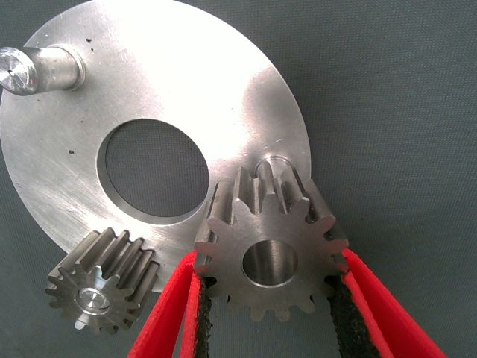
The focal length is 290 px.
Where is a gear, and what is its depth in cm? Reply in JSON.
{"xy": [285, 261], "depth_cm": 8.2}
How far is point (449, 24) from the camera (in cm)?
10.1
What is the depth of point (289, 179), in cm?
8.7
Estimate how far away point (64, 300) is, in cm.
11.7
